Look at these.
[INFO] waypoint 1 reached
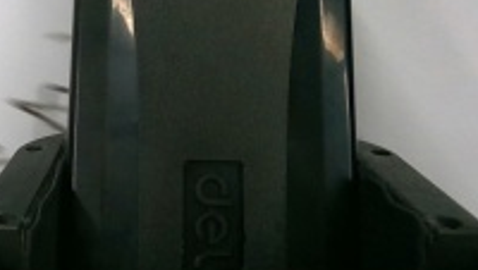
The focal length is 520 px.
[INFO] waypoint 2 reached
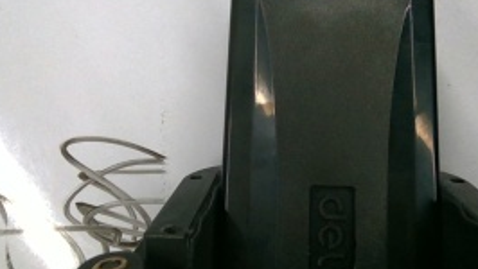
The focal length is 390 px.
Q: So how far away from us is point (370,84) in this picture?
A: Roughly 77 mm.
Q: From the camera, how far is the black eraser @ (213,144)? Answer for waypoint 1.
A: Roughly 77 mm.
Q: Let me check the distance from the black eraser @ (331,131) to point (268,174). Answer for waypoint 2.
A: Roughly 15 mm.
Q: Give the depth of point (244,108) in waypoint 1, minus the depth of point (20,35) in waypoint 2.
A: -46 mm.
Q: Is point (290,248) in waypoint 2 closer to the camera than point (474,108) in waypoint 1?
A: Yes.
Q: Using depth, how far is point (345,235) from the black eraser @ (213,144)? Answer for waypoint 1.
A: Roughly 23 mm.
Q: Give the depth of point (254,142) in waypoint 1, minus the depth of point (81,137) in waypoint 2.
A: -39 mm.
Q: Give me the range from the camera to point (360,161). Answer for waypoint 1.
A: Roughly 84 mm.
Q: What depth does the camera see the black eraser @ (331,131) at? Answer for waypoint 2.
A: Roughly 76 mm.
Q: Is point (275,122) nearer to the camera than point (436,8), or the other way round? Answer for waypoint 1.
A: Point (275,122).
